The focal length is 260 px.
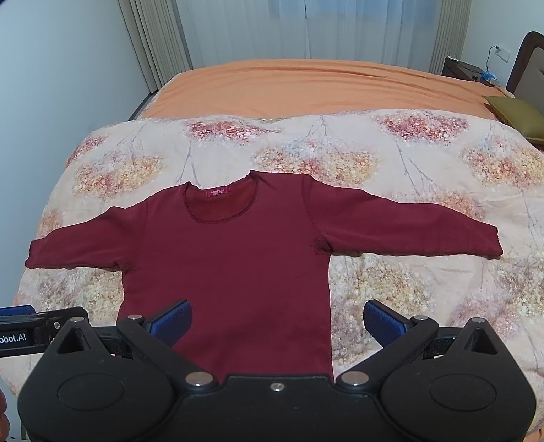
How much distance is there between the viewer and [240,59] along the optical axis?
211.5 centimetres

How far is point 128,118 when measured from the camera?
1.971 meters

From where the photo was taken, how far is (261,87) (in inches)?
41.05

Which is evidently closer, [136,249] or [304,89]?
[136,249]

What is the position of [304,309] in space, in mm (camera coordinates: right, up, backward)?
(54, -144, -414)

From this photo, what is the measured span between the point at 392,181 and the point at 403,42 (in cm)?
212.7

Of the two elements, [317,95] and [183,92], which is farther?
[183,92]

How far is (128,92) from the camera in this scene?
1.914m

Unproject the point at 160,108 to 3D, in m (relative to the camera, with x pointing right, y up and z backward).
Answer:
(-0.511, 0.521, -1.058)

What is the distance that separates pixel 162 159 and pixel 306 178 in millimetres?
380

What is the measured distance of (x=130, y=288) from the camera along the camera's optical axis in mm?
471

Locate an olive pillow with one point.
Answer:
(523,118)

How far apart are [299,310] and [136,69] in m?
2.575

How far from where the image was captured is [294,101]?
952 mm

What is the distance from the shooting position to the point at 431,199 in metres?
0.510

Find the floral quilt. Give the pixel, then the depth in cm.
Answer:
(416, 164), 56.9 cm

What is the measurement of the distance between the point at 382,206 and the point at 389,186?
7.0 cm

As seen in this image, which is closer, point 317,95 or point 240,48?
point 317,95

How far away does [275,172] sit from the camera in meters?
0.590

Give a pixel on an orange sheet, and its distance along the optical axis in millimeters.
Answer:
[310, 86], 1016 millimeters
